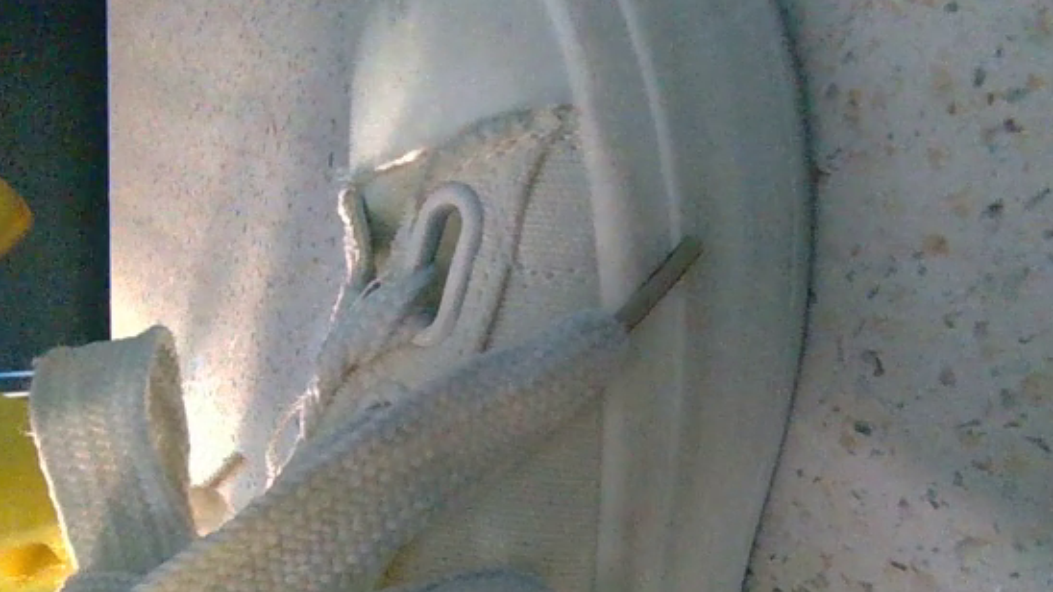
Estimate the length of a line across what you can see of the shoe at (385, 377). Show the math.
Physical size ≈ 12.0 cm
Endpoints: (35, 374), (792, 381)
Apparent size = √((792 − 35)² + (381 − 374)²) = 757 px
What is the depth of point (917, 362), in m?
0.112
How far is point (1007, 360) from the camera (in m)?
0.102
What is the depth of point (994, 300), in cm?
10.3
